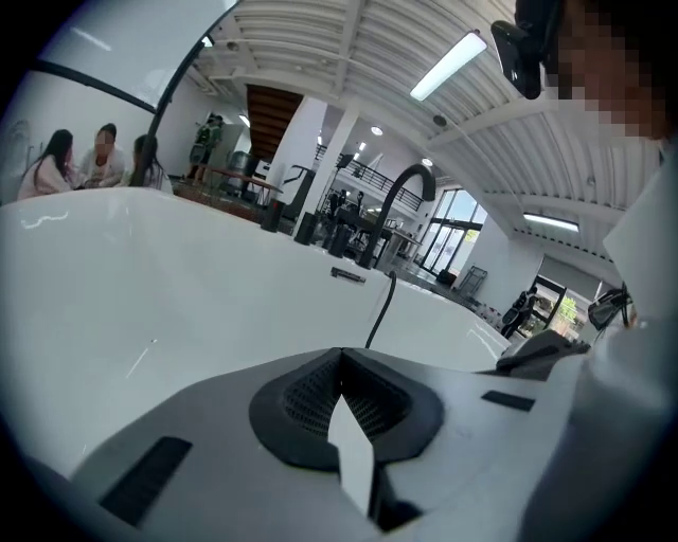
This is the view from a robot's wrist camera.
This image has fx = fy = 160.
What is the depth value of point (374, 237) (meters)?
0.467m

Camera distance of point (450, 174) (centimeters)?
271.4cm

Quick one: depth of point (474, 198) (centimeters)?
299.3cm

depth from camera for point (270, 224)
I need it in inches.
15.5in

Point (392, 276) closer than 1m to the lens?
yes

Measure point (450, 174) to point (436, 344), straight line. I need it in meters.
3.699m

